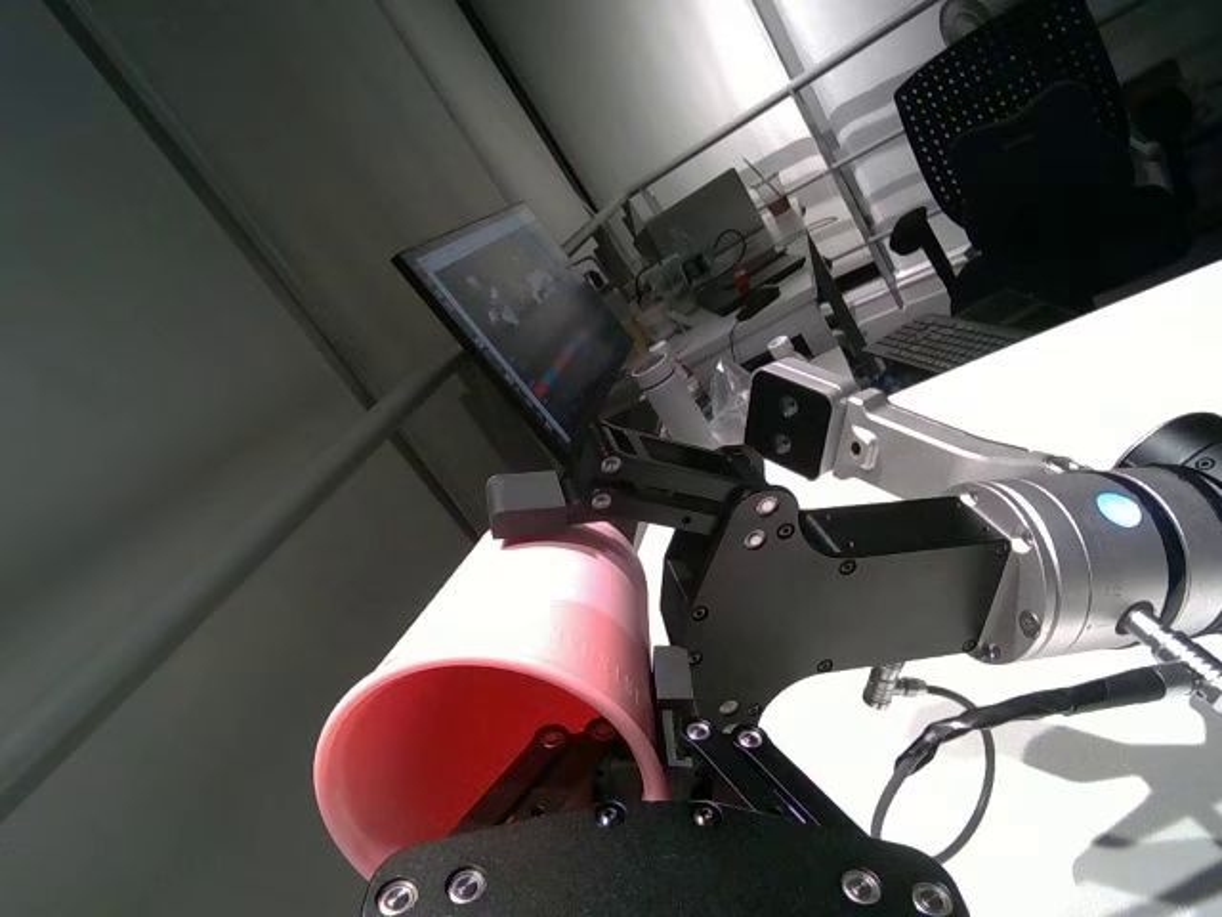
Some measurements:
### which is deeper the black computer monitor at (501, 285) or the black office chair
the black office chair

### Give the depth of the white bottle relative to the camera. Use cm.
115.0cm

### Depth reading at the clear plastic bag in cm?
120.3cm

